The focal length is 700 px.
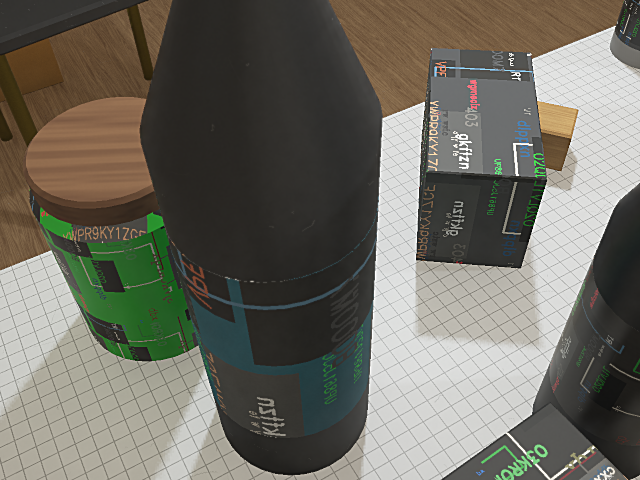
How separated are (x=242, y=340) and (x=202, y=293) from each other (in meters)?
0.024

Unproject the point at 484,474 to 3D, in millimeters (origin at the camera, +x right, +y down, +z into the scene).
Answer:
(59, 84, 252)

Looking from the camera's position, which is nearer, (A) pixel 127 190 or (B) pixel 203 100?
(B) pixel 203 100

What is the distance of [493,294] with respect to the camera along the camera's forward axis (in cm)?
40.2

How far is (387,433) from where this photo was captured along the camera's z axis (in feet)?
1.140

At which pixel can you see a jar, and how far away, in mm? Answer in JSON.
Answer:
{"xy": [109, 229], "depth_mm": 300}

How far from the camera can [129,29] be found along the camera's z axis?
1.960 m

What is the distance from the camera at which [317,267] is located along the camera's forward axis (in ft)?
0.730

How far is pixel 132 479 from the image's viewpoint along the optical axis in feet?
1.100

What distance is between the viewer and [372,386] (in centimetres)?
36.5

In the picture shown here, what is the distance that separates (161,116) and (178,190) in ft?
0.070

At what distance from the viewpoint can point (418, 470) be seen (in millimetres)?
335

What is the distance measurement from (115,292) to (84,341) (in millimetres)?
78

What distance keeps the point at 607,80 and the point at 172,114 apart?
0.435m

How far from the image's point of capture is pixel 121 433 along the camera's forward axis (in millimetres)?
351

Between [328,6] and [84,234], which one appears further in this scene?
[84,234]

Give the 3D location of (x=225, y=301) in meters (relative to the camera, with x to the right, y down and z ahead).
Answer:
(-0.032, 0.021, 0.234)

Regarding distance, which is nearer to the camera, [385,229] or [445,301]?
[445,301]
